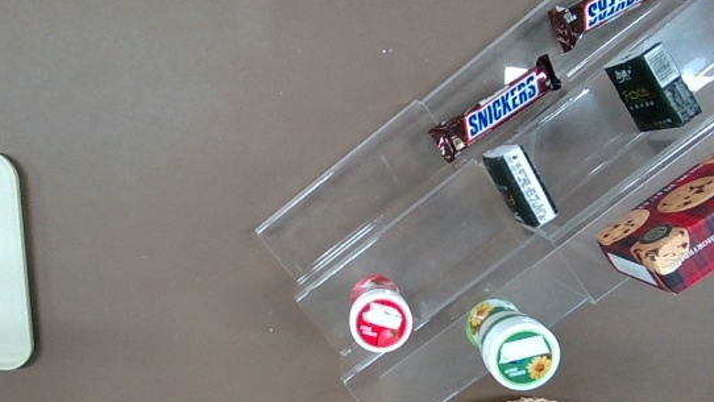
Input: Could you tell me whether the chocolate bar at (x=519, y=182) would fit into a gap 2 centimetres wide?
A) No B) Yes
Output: A
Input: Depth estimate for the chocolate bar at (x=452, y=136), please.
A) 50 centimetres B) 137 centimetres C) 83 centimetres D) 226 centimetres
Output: A
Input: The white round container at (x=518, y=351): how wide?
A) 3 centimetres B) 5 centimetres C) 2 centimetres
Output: B
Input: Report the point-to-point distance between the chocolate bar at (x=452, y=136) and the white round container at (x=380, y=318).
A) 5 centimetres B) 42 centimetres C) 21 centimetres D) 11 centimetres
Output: C
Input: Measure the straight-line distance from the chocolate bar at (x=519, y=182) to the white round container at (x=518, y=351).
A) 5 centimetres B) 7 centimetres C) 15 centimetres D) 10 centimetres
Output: C
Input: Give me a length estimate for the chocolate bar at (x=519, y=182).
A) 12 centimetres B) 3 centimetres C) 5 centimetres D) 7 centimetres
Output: D
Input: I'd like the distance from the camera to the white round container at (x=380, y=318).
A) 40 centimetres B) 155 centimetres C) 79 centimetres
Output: A
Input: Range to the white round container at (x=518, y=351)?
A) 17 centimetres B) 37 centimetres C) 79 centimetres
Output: B
